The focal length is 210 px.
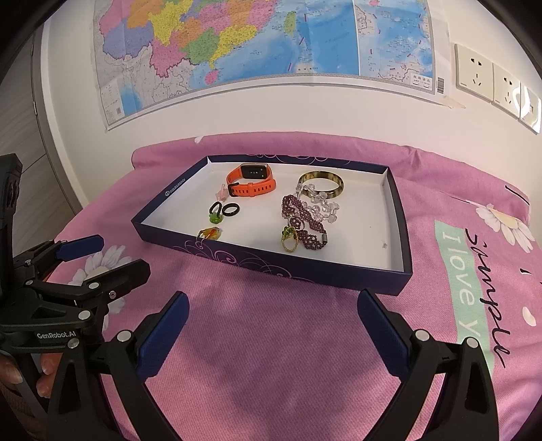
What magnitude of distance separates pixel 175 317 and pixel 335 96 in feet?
1.202

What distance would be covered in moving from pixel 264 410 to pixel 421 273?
17.4 cm

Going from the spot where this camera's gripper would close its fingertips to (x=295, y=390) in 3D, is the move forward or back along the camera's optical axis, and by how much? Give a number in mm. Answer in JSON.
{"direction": "back", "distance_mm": 23}

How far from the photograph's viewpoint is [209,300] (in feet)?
0.543

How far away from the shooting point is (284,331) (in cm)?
14.0

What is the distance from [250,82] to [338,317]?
391 mm

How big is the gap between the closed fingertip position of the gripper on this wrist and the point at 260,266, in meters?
0.047

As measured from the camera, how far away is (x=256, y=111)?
0.347 meters

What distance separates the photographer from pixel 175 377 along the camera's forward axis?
0.375 feet

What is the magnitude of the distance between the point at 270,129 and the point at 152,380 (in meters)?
0.412

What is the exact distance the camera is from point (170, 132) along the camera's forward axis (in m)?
0.438

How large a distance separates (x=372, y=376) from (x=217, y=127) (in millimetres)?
474

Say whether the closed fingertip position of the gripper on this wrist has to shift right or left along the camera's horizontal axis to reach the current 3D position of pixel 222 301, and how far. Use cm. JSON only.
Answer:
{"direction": "left", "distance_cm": 4.2}

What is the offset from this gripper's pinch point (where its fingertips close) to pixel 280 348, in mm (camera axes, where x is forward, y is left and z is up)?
(1, -5, -43)

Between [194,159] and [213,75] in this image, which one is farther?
[194,159]

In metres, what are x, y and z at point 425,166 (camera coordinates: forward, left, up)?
(0.270, -0.262, 0.117)

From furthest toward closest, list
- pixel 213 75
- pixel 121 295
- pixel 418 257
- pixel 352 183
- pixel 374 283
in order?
pixel 213 75
pixel 352 183
pixel 418 257
pixel 374 283
pixel 121 295

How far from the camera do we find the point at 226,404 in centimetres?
10.1

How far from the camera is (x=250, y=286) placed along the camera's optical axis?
0.172m

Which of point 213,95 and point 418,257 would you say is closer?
point 418,257

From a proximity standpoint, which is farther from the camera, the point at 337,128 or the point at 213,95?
the point at 213,95

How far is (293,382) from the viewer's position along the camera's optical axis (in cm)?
11.1

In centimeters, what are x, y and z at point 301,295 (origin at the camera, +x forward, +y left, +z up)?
(16.0, -2.4, -4.9)

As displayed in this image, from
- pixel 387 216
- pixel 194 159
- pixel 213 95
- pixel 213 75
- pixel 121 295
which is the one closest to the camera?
pixel 121 295

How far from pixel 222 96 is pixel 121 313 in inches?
15.91

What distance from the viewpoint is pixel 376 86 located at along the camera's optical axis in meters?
0.241

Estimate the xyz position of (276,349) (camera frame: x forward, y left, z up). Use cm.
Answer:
(13.0, -0.3, -8.0)
